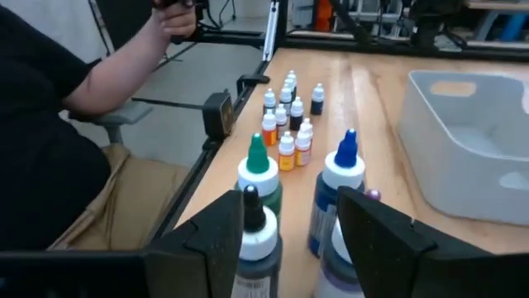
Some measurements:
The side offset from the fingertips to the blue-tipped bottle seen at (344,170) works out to 4.1 cm to the right.
